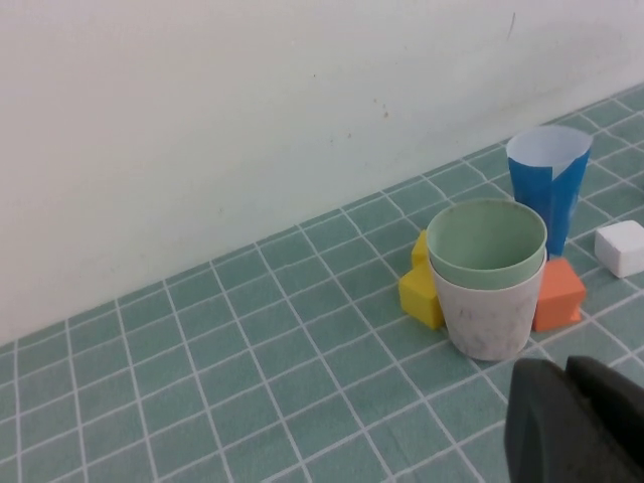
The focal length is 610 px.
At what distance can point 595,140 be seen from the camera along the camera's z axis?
0.69m

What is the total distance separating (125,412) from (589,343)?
0.37 metres

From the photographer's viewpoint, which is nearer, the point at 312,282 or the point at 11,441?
the point at 11,441

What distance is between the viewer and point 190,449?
1.509ft

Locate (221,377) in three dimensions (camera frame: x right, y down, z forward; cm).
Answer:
(-8.5, 10.8, 51.2)

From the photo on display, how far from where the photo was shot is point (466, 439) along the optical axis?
421 millimetres

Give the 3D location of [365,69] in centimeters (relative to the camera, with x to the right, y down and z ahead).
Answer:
(4.1, -17.6, 60.6)

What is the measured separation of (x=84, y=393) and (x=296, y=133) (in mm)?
310

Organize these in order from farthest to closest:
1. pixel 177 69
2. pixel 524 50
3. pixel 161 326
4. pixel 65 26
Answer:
1. pixel 524 50
2. pixel 161 326
3. pixel 177 69
4. pixel 65 26

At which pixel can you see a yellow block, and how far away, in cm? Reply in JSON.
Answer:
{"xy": [422, 287], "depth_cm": 49.4}

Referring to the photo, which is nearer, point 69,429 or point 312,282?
point 69,429

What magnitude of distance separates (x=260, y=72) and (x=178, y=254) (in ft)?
0.66

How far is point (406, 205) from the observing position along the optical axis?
658 millimetres

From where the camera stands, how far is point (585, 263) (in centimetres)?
53.7

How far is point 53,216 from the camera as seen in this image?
560 mm

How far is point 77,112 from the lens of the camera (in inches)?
20.45

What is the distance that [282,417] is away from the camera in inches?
18.40

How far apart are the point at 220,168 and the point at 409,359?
26.3cm
